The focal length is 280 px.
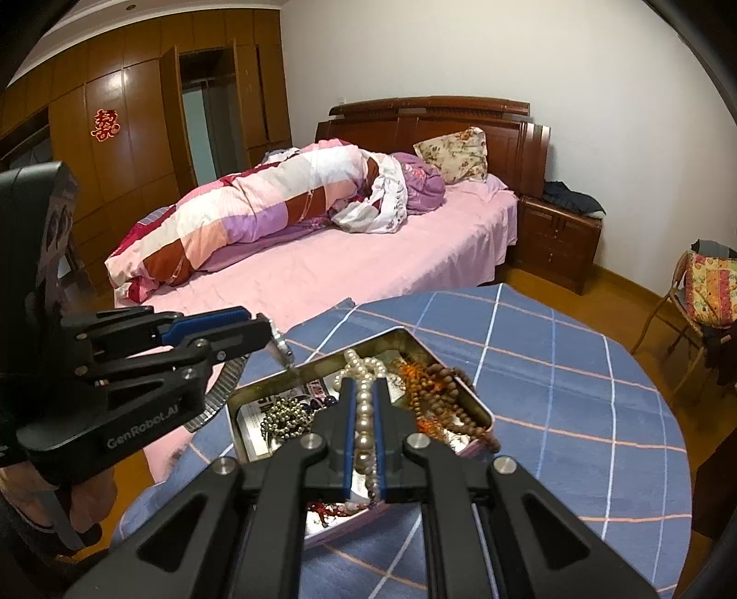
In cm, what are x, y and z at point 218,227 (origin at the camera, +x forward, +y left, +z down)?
(81.2, 46.2, -28.6)

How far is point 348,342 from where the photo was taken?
34.1 centimetres

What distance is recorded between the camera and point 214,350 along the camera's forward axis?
12.5 centimetres

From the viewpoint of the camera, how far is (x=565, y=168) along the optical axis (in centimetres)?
129.9

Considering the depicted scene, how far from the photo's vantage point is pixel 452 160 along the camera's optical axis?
1.427 meters

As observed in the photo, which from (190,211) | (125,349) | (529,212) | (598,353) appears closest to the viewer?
(125,349)

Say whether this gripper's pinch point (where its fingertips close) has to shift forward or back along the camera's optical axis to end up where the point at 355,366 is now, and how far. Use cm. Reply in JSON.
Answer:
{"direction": "forward", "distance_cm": 2.7}

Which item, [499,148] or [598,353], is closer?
[598,353]

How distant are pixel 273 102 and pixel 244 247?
8.678 feet

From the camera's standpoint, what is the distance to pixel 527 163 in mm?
1297

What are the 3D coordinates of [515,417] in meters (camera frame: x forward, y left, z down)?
(0.243, -0.158, 0.104)

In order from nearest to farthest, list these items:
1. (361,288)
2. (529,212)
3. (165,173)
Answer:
1. (361,288)
2. (529,212)
3. (165,173)

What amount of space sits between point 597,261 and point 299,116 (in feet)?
10.448

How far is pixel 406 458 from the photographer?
7.6 centimetres

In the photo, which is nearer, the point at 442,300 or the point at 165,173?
the point at 442,300

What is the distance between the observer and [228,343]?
0.441ft

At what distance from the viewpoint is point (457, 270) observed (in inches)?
37.40

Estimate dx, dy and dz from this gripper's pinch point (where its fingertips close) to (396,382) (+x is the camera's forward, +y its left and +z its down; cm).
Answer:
(16.7, -3.9, 3.5)

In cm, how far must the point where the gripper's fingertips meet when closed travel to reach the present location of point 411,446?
5.4

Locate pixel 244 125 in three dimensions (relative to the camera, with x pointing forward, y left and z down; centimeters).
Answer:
(222.4, 117.5, -193.8)

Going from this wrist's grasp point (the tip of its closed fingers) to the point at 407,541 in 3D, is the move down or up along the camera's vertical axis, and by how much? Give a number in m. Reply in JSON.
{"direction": "down", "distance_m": 0.141}

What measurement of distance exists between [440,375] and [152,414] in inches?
8.61

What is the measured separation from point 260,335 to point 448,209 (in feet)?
4.091

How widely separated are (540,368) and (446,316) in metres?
0.143

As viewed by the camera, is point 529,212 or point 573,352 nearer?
point 573,352

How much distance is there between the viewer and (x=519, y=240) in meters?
1.471

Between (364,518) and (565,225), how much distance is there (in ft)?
5.558
